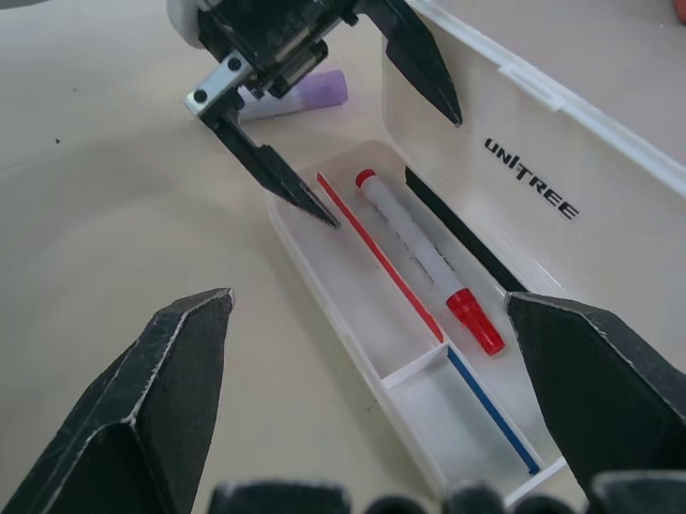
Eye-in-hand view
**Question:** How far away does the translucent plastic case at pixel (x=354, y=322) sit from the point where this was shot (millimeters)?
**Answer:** I'd estimate 215 millimeters.

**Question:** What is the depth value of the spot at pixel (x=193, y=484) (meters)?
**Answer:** Depth: 0.073 meters.

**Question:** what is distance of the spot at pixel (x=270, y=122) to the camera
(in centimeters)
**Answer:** Maybe 30.8 centimeters.

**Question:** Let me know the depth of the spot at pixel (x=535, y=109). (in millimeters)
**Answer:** 161 millimeters, roughly.

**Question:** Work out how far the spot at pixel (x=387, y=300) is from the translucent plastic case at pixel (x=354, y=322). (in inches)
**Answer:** I get 0.8 inches.

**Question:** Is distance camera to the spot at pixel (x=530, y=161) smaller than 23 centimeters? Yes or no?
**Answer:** yes

